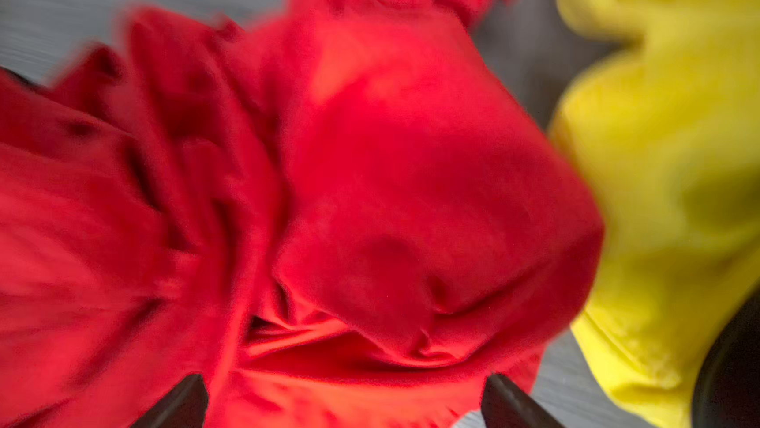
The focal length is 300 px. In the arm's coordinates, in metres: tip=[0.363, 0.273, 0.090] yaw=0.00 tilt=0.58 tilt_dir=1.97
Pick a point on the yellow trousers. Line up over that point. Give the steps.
Yellow trousers: at (669, 128)
Where the gripper would land: (388, 319)
Offset right in the image ≈ 0.115 m
Offset up in the image ≈ 0.086 m
Image right, in the arm's axes = (cos(yaw), sin(yaw)) = (cos(0.00), sin(0.00)) = (1.000, 0.000)
Image up, in the arm's axes = (-sin(yaw), cos(yaw)) = (0.000, 1.000)
Move = offset right × image right + offset up × image up = 0.115 × (1.000, 0.000) + 0.086 × (0.000, 1.000) = (0.115, 0.086) m
New position = tip + move = (0.363, 0.273) + (0.115, 0.086) = (0.478, 0.359) m
Length of the move = √(0.115² + 0.086²) = 0.144 m
Lined up already (within 0.02 m)? 0.144 ≥ 0.02, so no
